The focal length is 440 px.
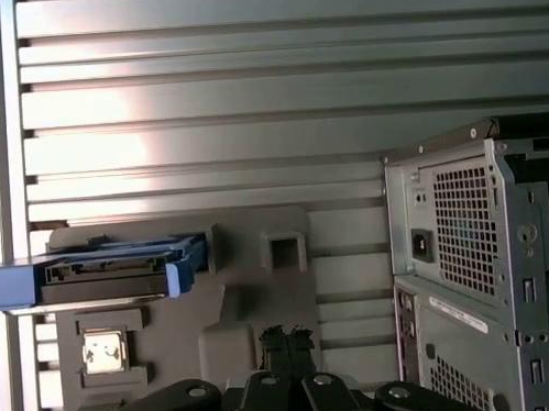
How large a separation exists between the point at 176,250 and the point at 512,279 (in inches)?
6.68

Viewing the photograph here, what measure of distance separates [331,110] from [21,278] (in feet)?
0.884

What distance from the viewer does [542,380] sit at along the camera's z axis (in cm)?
20.9

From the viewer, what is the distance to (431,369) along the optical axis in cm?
30.8

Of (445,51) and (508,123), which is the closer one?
(508,123)

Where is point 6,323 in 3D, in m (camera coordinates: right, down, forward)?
(-0.228, 0.101, 0.358)

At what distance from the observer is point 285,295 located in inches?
14.52

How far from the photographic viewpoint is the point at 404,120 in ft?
1.247

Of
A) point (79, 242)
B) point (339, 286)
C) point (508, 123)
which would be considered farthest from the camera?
point (339, 286)

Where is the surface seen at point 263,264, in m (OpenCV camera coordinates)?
(-0.009, 0.048, 0.357)

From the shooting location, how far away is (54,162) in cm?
35.9

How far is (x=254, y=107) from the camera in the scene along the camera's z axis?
0.371 meters

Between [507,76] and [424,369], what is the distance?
260mm

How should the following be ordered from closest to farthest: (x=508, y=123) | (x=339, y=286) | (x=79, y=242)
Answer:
(x=508, y=123) < (x=79, y=242) < (x=339, y=286)

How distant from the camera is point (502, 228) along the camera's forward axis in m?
0.212

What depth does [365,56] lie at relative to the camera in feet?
1.239

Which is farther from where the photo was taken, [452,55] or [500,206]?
[452,55]

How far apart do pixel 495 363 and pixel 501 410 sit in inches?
0.93

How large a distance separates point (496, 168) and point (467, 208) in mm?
63

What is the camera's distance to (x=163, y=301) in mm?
358

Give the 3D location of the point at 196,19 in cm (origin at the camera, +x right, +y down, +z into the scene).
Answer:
(-6.7, -16.1, 36.7)

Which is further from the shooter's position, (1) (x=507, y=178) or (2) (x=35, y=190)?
(2) (x=35, y=190)

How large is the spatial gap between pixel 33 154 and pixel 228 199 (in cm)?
17.0
